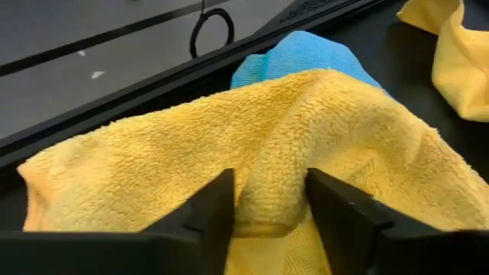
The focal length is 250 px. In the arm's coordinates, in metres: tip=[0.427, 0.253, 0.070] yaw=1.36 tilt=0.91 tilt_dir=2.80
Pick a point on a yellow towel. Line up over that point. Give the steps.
Yellow towel: pixel (311, 118)
Going straight down, the gripper lands at: (269, 183)
Offset right in the picture ≈ 0.016 m
Offset up in the picture ≈ 0.025 m
Picture right, in the arm's axes = (cos(yaw), sin(yaw)) = (cos(1.36), sin(1.36)) = (0.209, 0.978)
Picture up, in the arm's axes = (-sin(yaw), cos(yaw)) = (-0.978, 0.209)
Move = offset right × picture right + offset up × picture up = 0.016 × (0.209, 0.978) + 0.025 × (-0.978, 0.209) = (-0.021, 0.021) m
Goal = tip + move = (0.427, 0.253) + (-0.021, 0.021) = (0.406, 0.274) m
Distance to move = √((-0.021)² + 0.021²) = 0.030 m
Already lined up (within 0.02 m)? 0.030 ≥ 0.02, so no
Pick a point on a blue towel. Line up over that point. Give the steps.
Blue towel: pixel (304, 52)
Going straight down, the gripper lands at: (269, 183)
Offset right in the picture ≈ 0.038 m
Offset up in the picture ≈ 0.117 m
Picture right, in the arm's axes = (cos(yaw), sin(yaw)) = (cos(1.36), sin(1.36)) = (0.209, 0.978)
Picture up, in the arm's axes = (-sin(yaw), cos(yaw)) = (-0.978, 0.209)
Move = offset right × picture right + offset up × picture up = 0.038 × (0.209, 0.978) + 0.117 × (-0.978, 0.209) = (-0.106, 0.062) m
Goal = tip + move = (0.427, 0.253) + (-0.106, 0.062) = (0.321, 0.315) m
Distance to move = √((-0.106)² + 0.062²) = 0.123 m
Already lined up (within 0.02 m)? 0.123 ≥ 0.02, so no
